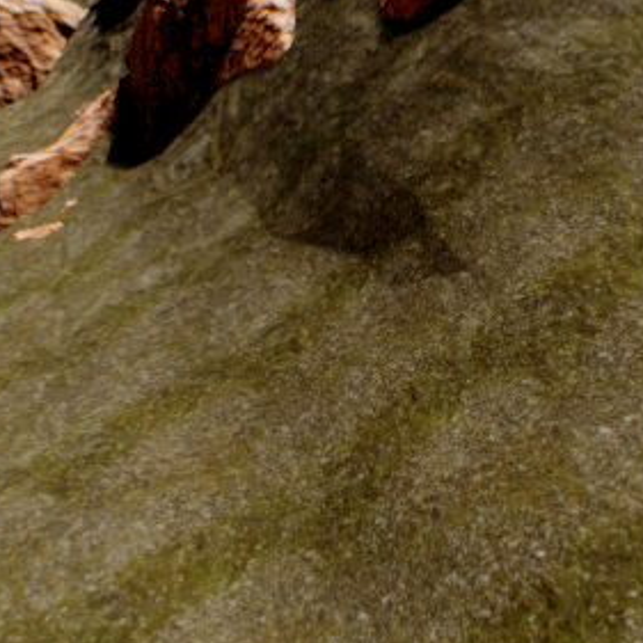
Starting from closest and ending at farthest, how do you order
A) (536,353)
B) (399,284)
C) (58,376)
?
(536,353) → (399,284) → (58,376)

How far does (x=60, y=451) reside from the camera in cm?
1129

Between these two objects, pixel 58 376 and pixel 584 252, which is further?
pixel 58 376

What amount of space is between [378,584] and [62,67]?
90.1ft

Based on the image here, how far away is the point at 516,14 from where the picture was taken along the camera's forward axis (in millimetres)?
12074

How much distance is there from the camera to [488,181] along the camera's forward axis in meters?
10.3

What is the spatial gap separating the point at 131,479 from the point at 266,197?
6026 mm

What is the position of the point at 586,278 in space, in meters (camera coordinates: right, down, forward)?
(3.18, -0.52, 8.37)

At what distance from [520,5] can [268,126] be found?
543 centimetres

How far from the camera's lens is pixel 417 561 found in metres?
7.03

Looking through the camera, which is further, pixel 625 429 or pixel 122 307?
pixel 122 307

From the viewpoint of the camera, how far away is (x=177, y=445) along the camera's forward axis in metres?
10.3

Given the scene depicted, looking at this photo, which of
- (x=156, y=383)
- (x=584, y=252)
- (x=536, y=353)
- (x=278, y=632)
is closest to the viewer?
(x=278, y=632)

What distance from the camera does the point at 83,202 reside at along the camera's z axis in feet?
61.7

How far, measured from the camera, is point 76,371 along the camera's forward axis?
509 inches

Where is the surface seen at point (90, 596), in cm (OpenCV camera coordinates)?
(-256, 317, 873)

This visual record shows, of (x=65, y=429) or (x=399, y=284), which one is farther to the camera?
(x=65, y=429)

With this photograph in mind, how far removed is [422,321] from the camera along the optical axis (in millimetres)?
9502

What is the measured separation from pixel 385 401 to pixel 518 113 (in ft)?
16.2

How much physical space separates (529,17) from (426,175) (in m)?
3.43

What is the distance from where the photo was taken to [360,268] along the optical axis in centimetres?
1105

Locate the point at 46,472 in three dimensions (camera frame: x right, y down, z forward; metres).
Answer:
(-3.75, 2.18, 11.02)

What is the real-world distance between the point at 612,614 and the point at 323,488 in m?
3.77
